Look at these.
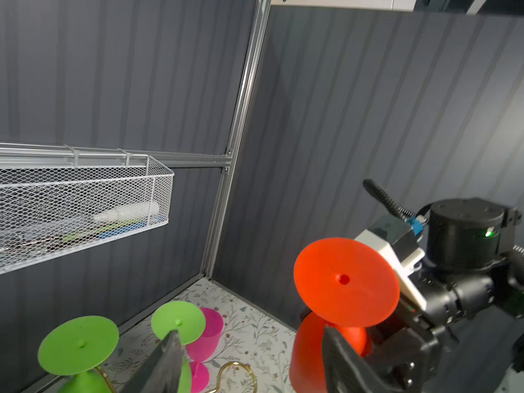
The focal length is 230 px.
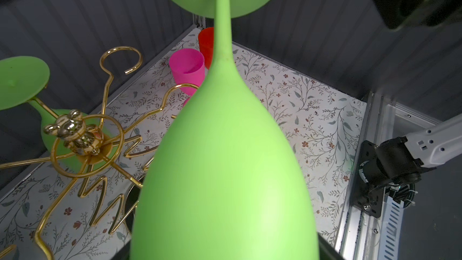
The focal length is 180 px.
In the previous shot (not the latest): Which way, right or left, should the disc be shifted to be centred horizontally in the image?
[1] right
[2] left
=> [2]
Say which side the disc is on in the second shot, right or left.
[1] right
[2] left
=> [2]
